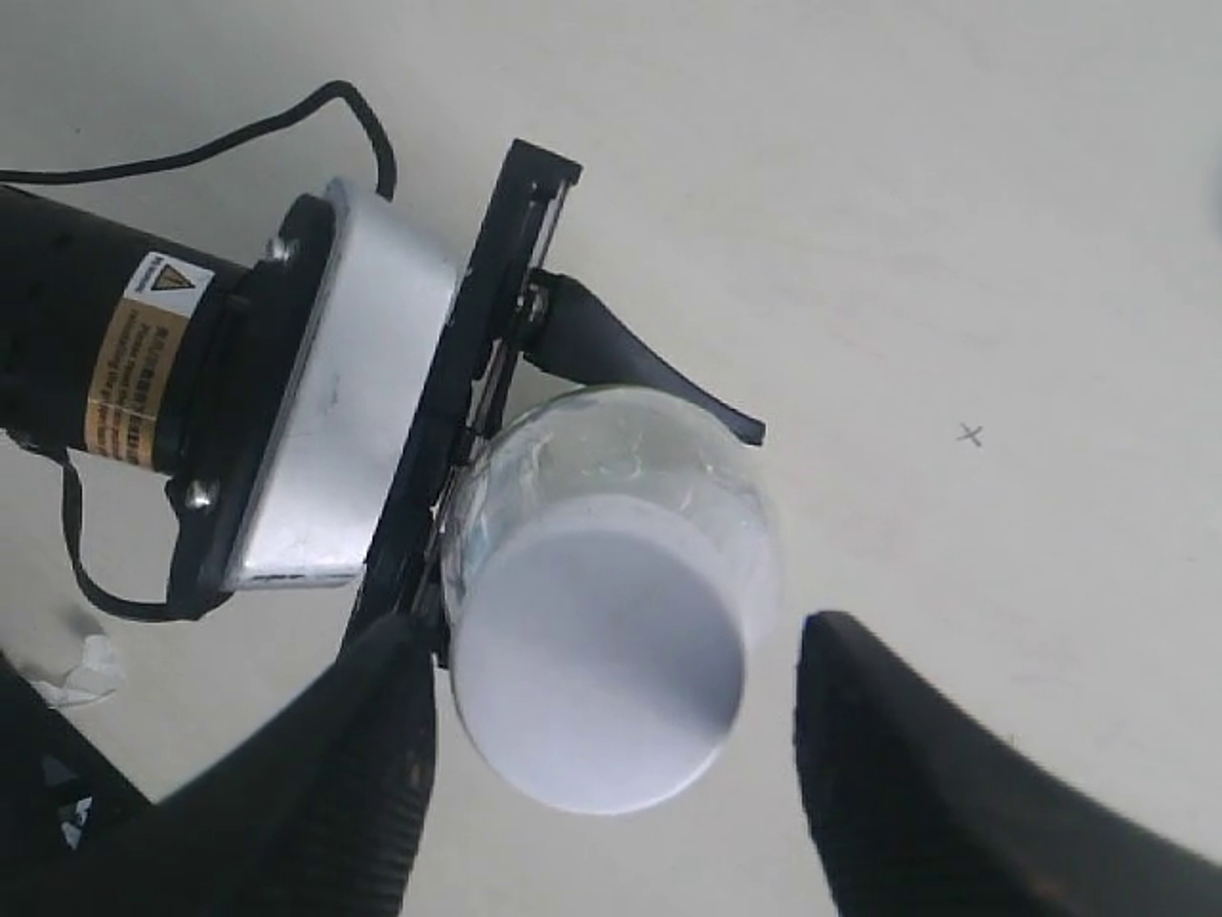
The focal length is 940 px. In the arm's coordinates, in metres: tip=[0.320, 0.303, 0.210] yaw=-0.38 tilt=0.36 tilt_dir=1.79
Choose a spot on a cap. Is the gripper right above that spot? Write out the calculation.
Cap: pixel (602, 660)
Where the gripper would land: (624, 682)
Gap right in the picture ~ -0.002 m
Gap up in the picture ~ 0.003 m
Picture right, in the arm's axes = (cos(yaw), sin(yaw)) = (cos(-0.38), sin(-0.38)) = (0.929, -0.371)
Picture up, in the arm's axes = (-sin(yaw), cos(yaw)) = (0.371, 0.929)
Move = gap right * picture right + gap up * picture up = -0.002 * (0.929, -0.371) + 0.003 * (0.371, 0.929) = (-0.001, 0.004) m
Goal = tip + move = (0.320, 0.303) + (-0.001, 0.004) = (0.319, 0.307) m
Distance to move = sqrt((-0.001)**2 + 0.004**2) = 0.004 m
Lined up (within 0.02 m)? 0.004 < 0.02, so yes
